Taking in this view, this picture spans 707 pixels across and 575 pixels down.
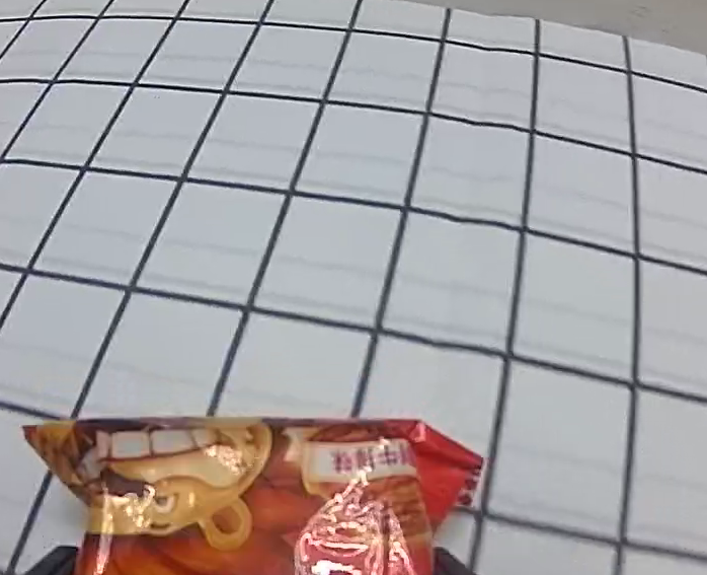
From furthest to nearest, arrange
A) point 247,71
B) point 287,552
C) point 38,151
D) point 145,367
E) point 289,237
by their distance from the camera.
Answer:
point 247,71
point 38,151
point 289,237
point 145,367
point 287,552

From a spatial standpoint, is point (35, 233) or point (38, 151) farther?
point (38, 151)

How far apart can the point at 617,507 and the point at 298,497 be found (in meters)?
0.10

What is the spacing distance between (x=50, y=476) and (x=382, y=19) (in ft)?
0.74

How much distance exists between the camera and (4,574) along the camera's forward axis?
0.17 metres

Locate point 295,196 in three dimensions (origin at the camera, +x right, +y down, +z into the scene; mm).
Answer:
(-19, -30, 251)

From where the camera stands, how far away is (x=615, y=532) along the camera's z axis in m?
0.18

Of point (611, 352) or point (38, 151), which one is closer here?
point (611, 352)

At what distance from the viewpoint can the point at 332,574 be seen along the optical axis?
120 mm

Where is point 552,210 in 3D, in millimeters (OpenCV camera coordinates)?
(67, -27, 247)

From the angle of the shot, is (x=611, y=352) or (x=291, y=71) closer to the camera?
(x=611, y=352)

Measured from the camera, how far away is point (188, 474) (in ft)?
0.42

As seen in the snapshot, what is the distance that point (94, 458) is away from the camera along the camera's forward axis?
0.418ft

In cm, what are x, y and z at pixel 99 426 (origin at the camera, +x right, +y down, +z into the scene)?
(-4.6, 2.5, 13.1)

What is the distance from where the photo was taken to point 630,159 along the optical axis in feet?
0.86

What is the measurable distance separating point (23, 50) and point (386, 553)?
28.9cm

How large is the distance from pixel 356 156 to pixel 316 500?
15.7 cm

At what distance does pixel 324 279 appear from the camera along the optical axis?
0.23 meters

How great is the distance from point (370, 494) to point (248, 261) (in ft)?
0.39

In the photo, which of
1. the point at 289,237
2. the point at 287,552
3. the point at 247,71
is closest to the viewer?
the point at 287,552

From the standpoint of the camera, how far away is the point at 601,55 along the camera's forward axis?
0.976 feet

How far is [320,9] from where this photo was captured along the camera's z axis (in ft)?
1.04

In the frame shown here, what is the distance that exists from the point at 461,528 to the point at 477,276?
80mm
